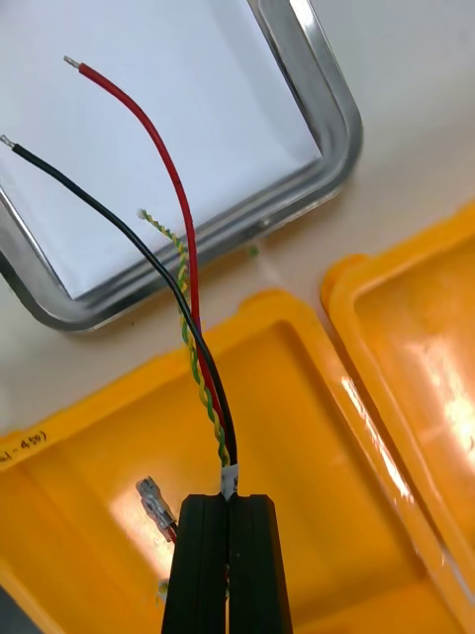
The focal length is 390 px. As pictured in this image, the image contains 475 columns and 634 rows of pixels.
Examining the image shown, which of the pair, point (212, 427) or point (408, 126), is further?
point (212, 427)

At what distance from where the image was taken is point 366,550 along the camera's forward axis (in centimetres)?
35.4

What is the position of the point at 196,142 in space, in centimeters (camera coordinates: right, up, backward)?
(-2.3, 12.1, -27.0)

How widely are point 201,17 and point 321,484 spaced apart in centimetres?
36.5

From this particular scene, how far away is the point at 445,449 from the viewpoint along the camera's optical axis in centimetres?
32.5

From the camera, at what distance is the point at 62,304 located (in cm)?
28.8

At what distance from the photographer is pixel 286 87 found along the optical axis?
0.259 metres

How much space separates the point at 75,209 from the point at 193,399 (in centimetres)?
17.2

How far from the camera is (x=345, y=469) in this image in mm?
333

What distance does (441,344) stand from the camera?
0.302m

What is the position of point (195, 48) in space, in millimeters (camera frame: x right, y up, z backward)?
(-22, 177, -254)

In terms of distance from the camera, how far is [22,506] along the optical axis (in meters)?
0.328

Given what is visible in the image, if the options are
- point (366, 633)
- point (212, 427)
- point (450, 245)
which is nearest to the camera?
point (450, 245)

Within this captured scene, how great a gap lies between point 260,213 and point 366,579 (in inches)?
13.70

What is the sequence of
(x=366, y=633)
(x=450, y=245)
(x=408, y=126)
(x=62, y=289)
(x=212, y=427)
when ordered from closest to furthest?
(x=450, y=245) < (x=408, y=126) < (x=62, y=289) < (x=212, y=427) < (x=366, y=633)

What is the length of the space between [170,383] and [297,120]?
0.217 meters

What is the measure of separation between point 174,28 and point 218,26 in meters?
0.028

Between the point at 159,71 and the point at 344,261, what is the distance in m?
0.182

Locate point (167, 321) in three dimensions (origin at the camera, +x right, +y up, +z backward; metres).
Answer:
(-0.048, -0.004, -0.307)

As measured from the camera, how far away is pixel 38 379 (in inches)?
12.80

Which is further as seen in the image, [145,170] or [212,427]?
[212,427]

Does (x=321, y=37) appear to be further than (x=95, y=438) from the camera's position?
No

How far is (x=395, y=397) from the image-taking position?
248mm
